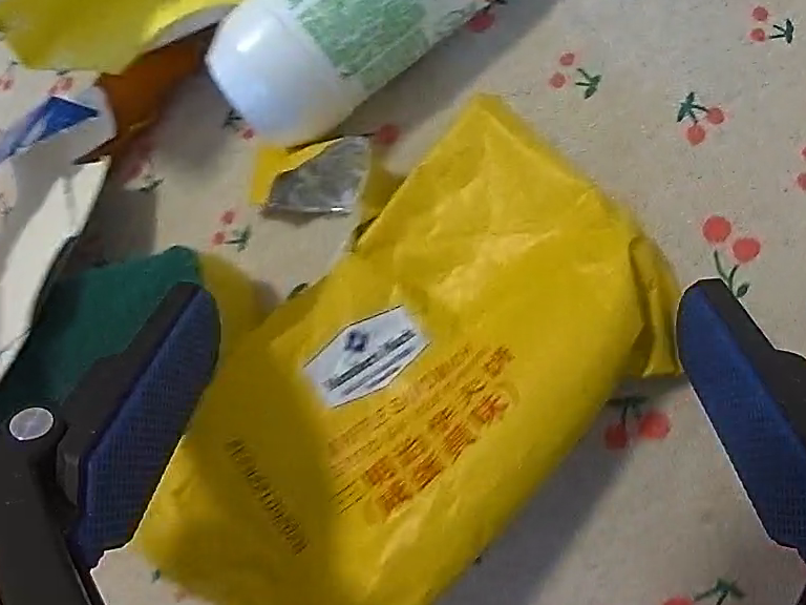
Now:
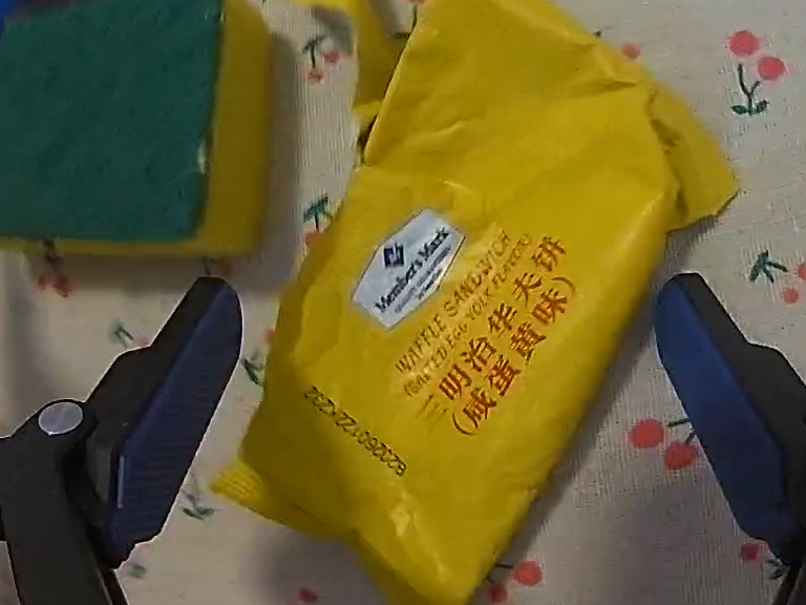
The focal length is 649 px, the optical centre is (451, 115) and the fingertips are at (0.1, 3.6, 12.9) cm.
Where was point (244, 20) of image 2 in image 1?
[223, 279]
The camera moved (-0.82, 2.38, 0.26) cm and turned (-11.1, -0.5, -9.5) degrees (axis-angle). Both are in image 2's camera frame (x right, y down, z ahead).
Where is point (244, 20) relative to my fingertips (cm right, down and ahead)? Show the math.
Same point in image 1: (223, 279)
Lens distortion: too large to triangulate
Depth ≈ 14.0 cm
Right of the camera ≈ -4.7 cm
Down from the camera ≈ -2.1 cm
From the fingertips = (right, down, depth) - fingertips = (-4.7, -2.1, 14.0) - (0.1, 3.6, 12.9) = (-4.8, -5.7, 1.1) cm
Between the fingers? no
